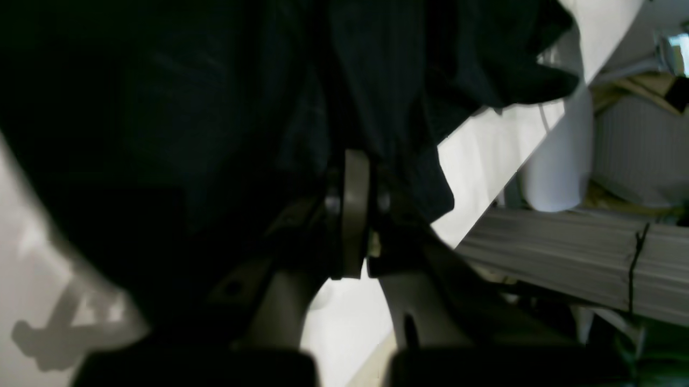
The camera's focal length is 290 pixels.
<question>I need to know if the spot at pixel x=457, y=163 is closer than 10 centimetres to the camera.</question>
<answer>no</answer>
